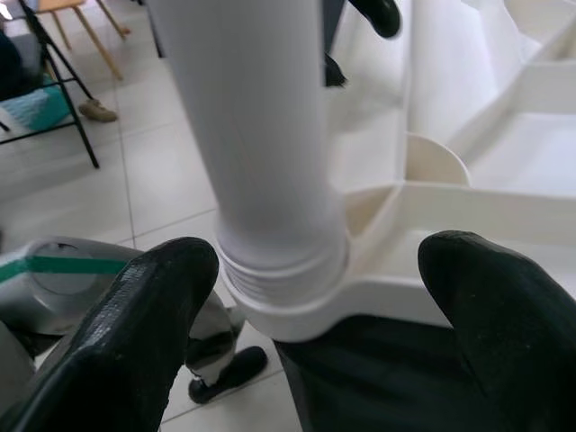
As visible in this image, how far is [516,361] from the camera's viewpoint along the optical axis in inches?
2.60

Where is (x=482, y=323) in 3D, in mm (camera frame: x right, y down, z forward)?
(41, 23, 75)

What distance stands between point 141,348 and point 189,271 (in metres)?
0.02

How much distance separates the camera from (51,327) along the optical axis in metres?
0.31

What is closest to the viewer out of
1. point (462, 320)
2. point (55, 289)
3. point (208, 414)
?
point (462, 320)

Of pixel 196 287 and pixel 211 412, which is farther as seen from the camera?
pixel 211 412

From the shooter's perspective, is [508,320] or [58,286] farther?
[58,286]

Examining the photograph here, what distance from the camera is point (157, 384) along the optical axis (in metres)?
0.07

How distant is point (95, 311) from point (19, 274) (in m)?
0.29

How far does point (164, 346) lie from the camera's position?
6.9 cm

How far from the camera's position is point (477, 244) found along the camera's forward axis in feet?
0.28

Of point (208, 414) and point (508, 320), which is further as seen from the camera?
point (208, 414)

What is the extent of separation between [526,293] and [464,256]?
0.02m

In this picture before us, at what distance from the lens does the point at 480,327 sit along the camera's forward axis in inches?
2.99

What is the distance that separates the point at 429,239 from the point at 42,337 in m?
0.34

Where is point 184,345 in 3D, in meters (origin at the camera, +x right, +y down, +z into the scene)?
(-0.022, 0.029, 0.079)

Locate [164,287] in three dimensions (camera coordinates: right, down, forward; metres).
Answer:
(-0.024, 0.015, 0.072)

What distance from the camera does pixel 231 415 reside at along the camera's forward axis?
82.4cm

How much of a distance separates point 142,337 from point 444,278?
0.07 metres

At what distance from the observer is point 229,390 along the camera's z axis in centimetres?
84.6

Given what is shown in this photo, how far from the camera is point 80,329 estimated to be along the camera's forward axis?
62mm

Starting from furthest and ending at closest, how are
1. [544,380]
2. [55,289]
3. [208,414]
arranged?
[208,414] > [55,289] > [544,380]
